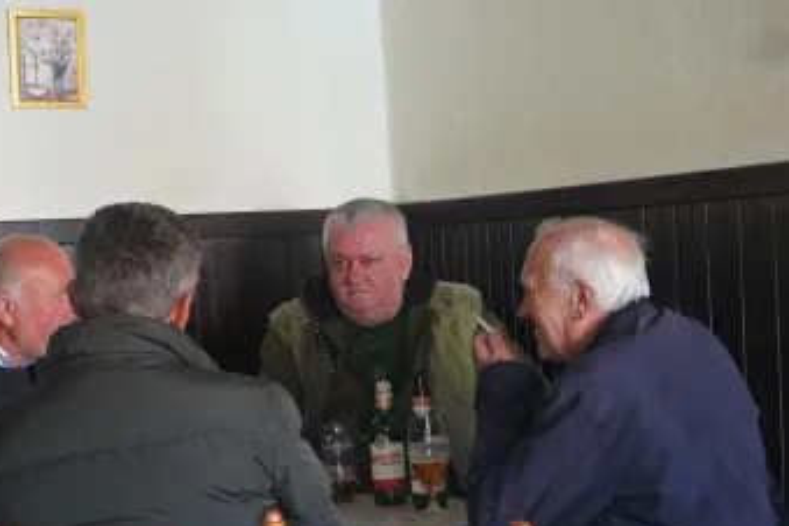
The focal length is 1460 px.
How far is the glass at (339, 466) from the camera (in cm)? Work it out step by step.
Endpoints: (334, 421), (344, 501)
Physical span ≈ 15.7 cm
Span in pixels = √((344 − 334)² + (501 − 421)²) = 81 px
Depth = focal length × physical span ÷ span in pixels = 1460 × 15.7 ÷ 81 = 283.0 cm
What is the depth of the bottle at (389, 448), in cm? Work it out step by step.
Endpoints: (383, 377), (389, 504)
Physical span ≈ 24.5 cm
Span in pixels = √((389 − 383)² + (504 − 377)²) = 127 px
Depth = focal length × physical span ÷ span in pixels = 1460 × 24.5 ÷ 127 = 281.7 cm
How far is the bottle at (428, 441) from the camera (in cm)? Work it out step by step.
Endpoints: (422, 373), (422, 511)
Physical span ≈ 26.1 cm
Span in pixels = 511 − 373 = 138 px
Depth = focal length × physical span ÷ span in pixels = 1460 × 26.1 ÷ 138 = 276.1 cm
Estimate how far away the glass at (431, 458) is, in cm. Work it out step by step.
Endpoints: (425, 405), (431, 508)
Physical span ≈ 18.9 cm
Span in pixels = √((431 − 425)² + (508 − 405)²) = 103 px
Depth = focal length × physical span ÷ span in pixels = 1460 × 18.9 ÷ 103 = 267.9 cm
